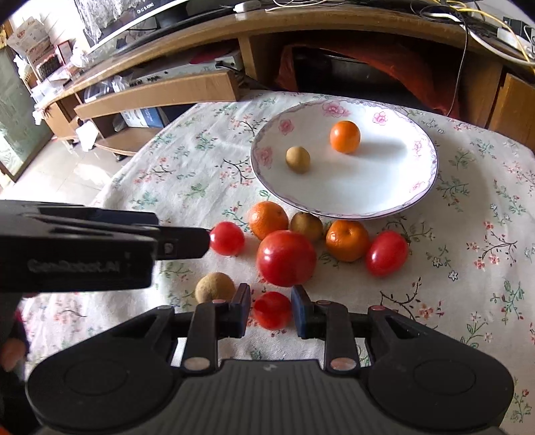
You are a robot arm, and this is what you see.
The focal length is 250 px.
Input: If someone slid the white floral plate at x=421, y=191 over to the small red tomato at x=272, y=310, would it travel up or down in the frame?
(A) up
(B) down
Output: (B) down
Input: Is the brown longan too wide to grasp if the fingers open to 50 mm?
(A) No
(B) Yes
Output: (A) No
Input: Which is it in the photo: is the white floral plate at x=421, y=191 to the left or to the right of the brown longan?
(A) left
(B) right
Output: (B) right
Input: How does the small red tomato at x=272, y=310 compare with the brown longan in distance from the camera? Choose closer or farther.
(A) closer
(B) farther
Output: (A) closer
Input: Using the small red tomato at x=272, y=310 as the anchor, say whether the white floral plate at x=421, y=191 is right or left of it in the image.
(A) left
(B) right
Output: (B) right
